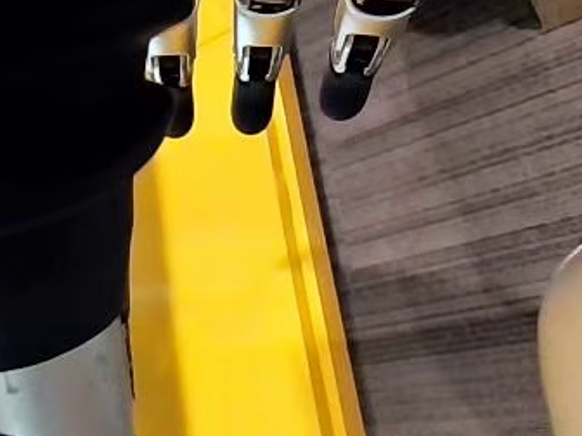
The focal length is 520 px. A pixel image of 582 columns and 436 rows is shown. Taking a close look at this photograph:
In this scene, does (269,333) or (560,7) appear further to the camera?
(560,7)

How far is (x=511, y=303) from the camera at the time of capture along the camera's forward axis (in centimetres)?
59.9

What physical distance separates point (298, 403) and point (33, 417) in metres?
0.395

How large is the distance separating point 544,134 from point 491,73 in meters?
0.091

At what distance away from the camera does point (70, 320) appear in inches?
2.27

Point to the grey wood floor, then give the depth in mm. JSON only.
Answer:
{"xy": [449, 333], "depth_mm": 612}

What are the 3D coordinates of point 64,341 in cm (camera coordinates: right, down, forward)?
(-2.6, 1.5, 5.8)

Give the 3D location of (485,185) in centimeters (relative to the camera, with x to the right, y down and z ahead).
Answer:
(20.6, -3.4, 63.6)

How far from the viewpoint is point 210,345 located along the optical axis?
1.529ft

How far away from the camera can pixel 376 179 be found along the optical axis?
680 millimetres

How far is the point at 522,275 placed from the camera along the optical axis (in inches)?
23.73

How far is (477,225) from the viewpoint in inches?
24.78

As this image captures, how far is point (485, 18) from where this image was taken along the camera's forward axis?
0.678m

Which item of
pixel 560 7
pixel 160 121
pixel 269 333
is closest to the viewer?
pixel 160 121

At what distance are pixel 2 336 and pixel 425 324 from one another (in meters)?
0.605

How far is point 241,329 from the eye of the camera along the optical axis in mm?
460

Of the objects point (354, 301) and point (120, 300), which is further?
point (354, 301)

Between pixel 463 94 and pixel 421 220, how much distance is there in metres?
0.153
